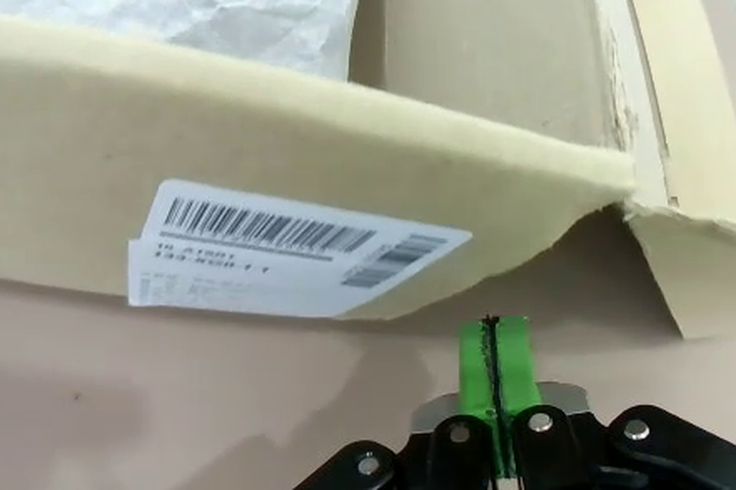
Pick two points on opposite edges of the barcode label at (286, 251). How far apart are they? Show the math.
Physical size ≈ 5.2 cm
Edges: (131, 241), (434, 262)
Apparent size = √((434 - 131)² + (262 - 241)²) = 304 px
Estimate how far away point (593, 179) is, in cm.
8.4
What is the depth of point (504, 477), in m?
0.107
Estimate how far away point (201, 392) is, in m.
0.155
